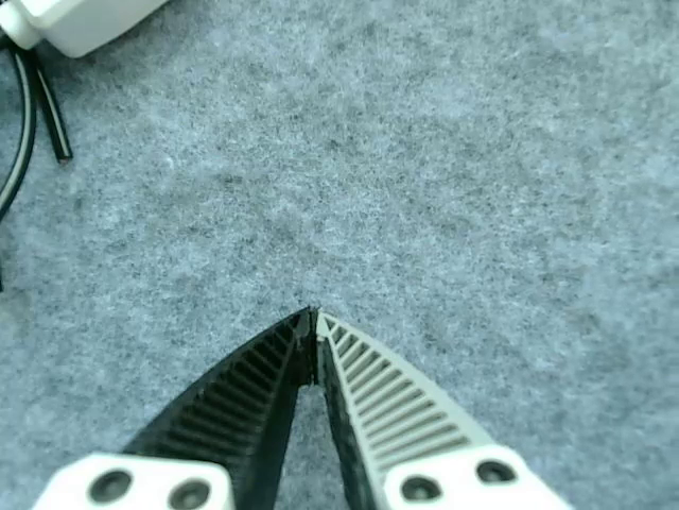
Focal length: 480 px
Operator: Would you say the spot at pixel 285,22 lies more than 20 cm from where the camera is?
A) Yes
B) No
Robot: B
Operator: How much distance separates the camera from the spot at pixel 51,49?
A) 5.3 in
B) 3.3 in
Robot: A
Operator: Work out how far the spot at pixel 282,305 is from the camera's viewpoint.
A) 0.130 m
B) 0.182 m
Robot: A
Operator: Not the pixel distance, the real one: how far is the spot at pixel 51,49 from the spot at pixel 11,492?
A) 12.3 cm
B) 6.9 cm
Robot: A
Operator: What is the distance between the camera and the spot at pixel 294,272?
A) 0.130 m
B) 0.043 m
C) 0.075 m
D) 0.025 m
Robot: A
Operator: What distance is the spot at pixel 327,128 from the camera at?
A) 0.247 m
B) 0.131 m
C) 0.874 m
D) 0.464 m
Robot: B
